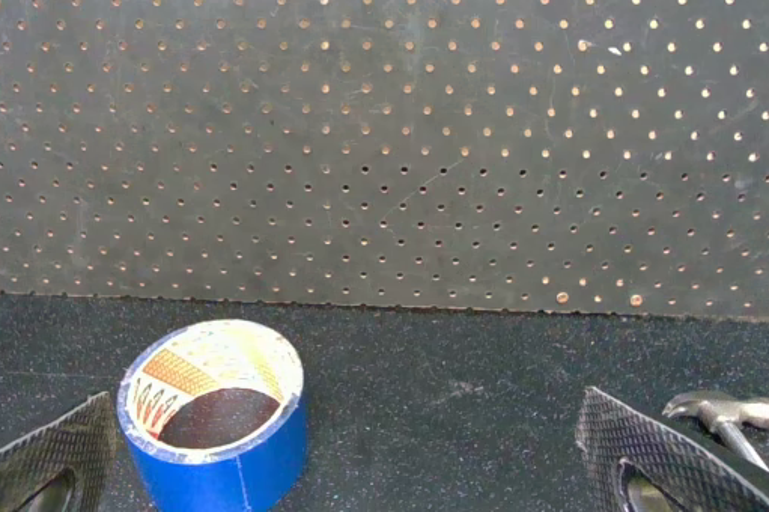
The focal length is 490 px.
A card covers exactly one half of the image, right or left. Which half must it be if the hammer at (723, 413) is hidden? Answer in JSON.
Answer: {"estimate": "right"}
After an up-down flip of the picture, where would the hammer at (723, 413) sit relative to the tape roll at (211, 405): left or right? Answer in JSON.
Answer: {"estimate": "right"}
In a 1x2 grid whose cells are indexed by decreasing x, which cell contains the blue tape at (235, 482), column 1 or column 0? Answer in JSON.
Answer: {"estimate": "column 1"}
